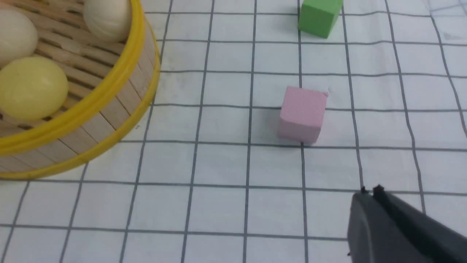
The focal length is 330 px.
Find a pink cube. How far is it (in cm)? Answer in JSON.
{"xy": [304, 104], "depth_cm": 27.8}
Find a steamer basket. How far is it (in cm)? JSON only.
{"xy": [109, 99], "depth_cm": 26.6}
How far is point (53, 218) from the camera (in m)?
0.279
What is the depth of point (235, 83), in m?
0.331
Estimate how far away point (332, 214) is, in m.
0.271
